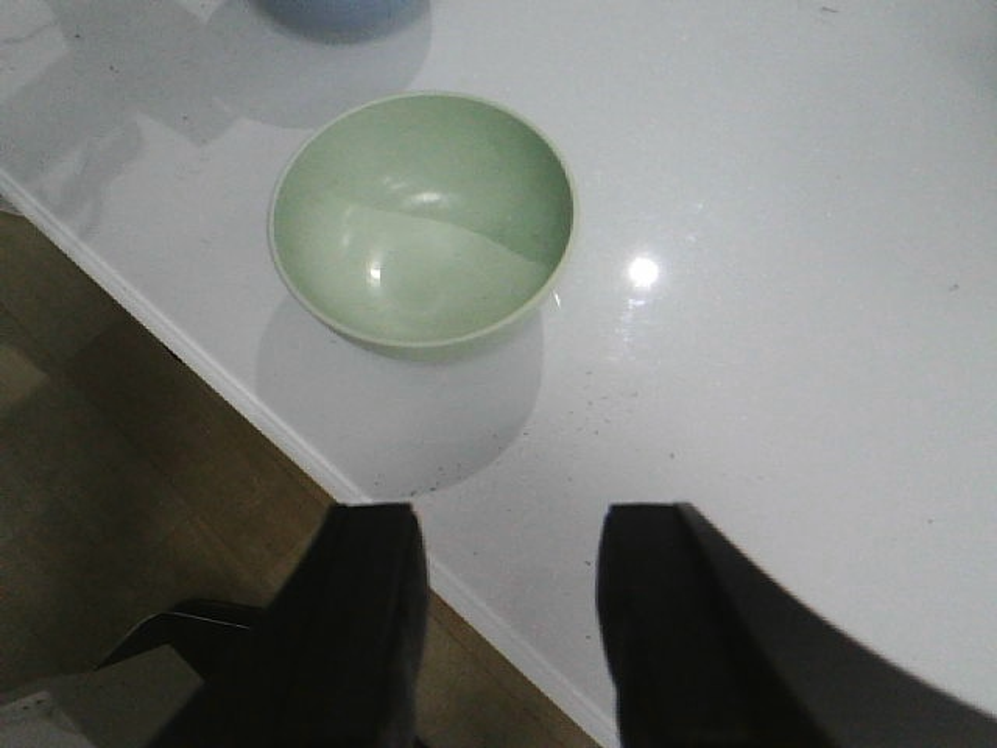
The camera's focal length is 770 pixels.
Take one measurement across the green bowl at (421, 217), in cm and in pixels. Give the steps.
Actual span: about 12.8 cm
Edges: (271, 221), (570, 221)
Apparent span = 570 - 271 = 299 px
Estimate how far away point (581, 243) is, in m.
0.392
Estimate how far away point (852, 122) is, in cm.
42.3
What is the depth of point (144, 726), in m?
0.694
